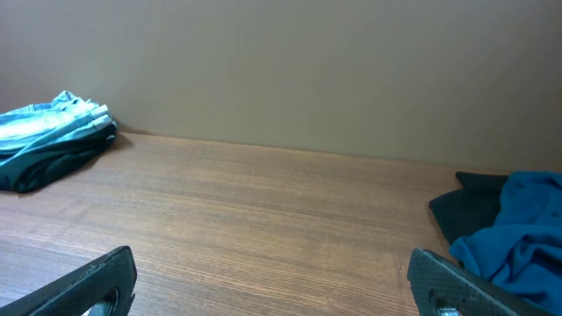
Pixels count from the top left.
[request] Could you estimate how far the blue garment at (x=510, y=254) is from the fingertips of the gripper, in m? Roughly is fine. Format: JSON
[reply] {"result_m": 0.30}
